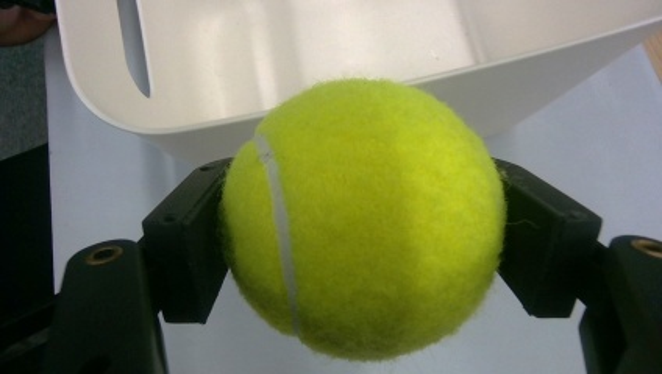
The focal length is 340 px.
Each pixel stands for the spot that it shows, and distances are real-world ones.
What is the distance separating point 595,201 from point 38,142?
49.21 inches

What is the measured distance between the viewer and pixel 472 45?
0.278 m

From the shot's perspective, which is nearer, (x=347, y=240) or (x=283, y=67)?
(x=347, y=240)

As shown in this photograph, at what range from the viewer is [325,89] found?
0.078 meters

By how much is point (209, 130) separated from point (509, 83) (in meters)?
0.123

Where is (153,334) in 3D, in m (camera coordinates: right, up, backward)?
(-0.027, -0.023, -0.052)

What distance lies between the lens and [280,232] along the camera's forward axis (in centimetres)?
6.8

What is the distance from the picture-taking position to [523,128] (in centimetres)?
27.0

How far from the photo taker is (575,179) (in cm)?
26.0

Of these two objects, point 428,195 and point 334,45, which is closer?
point 428,195

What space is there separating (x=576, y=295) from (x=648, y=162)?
273mm

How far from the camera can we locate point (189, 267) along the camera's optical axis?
7.2 cm

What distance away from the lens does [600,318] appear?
0.066 m

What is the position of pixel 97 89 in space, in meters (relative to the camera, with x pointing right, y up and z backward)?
(-0.092, 0.038, -0.133)

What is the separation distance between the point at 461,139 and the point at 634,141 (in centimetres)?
28.7

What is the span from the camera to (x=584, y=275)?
73mm

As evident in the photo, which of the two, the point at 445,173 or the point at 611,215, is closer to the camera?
the point at 445,173

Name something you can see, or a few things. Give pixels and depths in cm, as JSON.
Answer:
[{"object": "bin", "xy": [311, 56], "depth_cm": 27.9}, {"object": "yellow-green tennis ball", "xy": [363, 217], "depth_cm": 6.5}]
